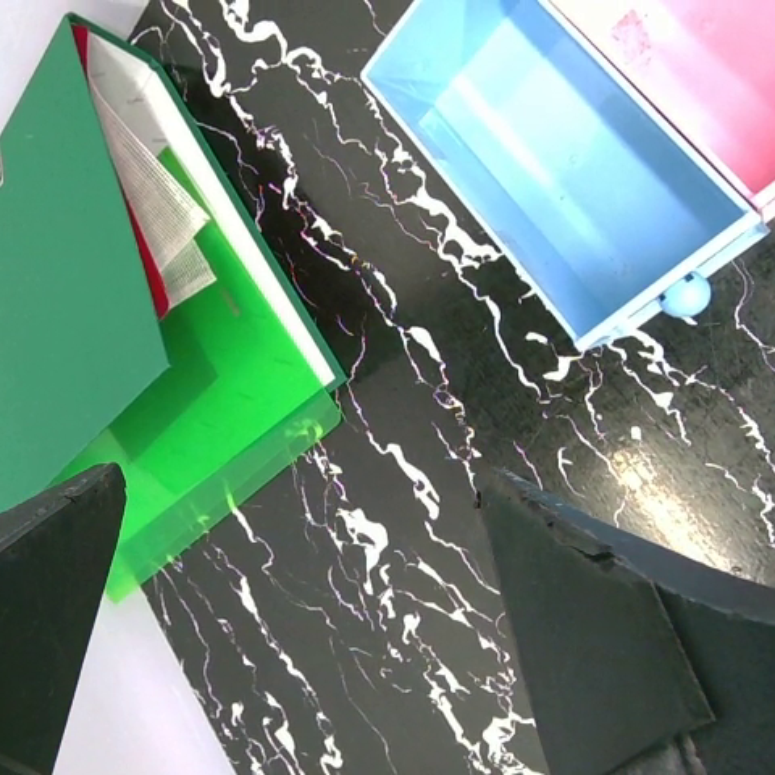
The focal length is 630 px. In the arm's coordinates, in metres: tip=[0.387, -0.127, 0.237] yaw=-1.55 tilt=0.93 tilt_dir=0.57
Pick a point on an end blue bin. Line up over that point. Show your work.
End blue bin: at (606, 210)
Going straight down, the gripper lands at: (548, 391)
Offset right in the picture ≈ 0.024 m
Offset up in the picture ≈ 0.091 m
Picture right, in the arm's axes = (cos(yaw), sin(yaw)) = (cos(-1.55), sin(-1.55)) = (0.021, -1.000)
Picture up, in the arm's axes = (-sin(yaw), cos(yaw)) = (1.000, 0.021)
Move = offset right × picture right + offset up × picture up = 0.024 × (0.021, -1.000) + 0.091 × (1.000, 0.021) = (0.092, -0.022) m
Goal = tip + move = (0.387, -0.127) + (0.092, -0.022) = (0.479, -0.149) m
Distance to move = √(0.092² + (-0.022)²) = 0.095 m
Lined up before moving (within 0.02 m)? 0.095 ≥ 0.02, so no
